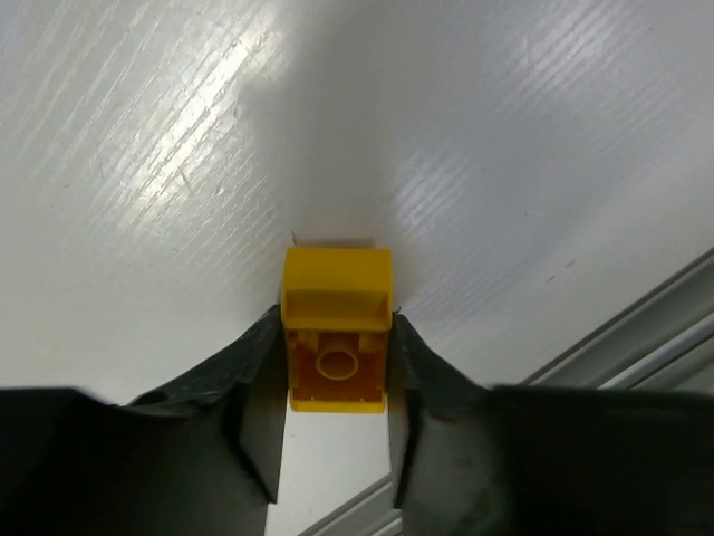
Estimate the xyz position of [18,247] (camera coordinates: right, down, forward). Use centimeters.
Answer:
(-10.1, -0.7, 12.9)

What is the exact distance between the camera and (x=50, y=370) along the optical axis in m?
0.15

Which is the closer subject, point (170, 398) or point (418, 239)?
point (170, 398)

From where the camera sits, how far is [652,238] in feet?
0.47

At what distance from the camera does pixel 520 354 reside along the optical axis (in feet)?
0.55

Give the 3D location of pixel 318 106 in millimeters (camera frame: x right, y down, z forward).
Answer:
(-10, -43, 115)

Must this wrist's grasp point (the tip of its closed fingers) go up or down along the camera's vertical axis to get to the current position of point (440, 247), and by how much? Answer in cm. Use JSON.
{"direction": "up", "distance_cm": 2.4}

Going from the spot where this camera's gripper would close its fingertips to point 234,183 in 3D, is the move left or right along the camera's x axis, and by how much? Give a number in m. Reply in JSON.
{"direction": "left", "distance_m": 0.029}

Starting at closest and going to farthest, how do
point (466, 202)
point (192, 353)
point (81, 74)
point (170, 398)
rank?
1. point (170, 398)
2. point (81, 74)
3. point (466, 202)
4. point (192, 353)

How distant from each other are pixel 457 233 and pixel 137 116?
0.10m

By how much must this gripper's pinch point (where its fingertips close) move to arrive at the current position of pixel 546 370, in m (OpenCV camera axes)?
(0.082, 0.023, 0.025)

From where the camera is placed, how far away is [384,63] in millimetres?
110

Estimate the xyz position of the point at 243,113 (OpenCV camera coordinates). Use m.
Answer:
(-0.030, -0.041, 0.114)

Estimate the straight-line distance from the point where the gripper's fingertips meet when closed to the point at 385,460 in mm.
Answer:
85

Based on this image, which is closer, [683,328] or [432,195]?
[432,195]

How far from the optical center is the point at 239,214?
0.13m

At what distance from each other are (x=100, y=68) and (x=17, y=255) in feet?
0.21

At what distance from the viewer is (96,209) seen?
12.5 cm

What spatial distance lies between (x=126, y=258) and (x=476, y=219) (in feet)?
0.36

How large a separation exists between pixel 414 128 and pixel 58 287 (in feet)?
0.39

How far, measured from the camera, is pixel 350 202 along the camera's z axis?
0.425ft

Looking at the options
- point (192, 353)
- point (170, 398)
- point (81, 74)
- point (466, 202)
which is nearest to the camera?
point (170, 398)

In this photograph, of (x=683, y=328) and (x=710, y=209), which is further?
(x=683, y=328)

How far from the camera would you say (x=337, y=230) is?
134mm

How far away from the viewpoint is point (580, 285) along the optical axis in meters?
0.15

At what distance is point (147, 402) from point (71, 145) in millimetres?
82

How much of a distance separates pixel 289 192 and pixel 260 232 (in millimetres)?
16
